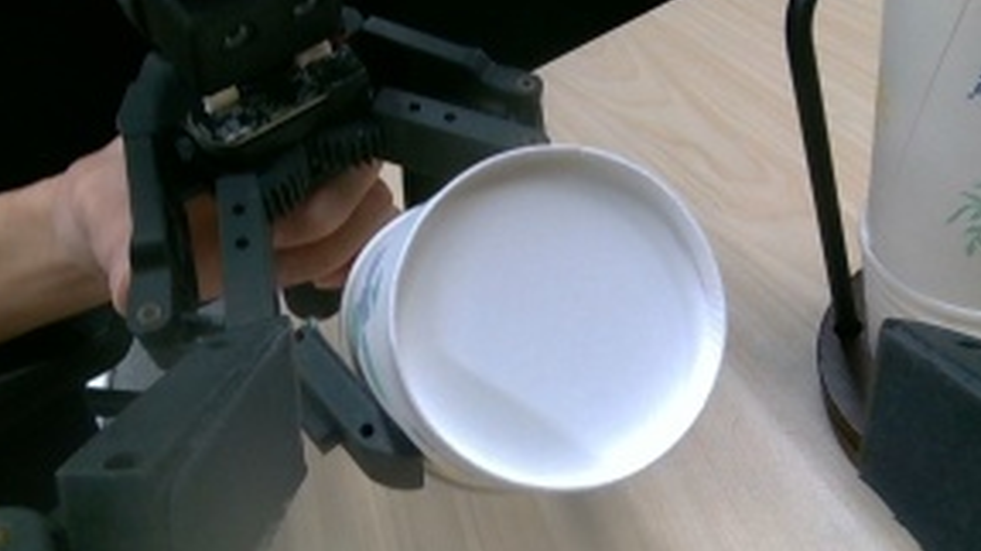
Edge to edge, the white paper cup at x=534, y=313 spans 6 cm.
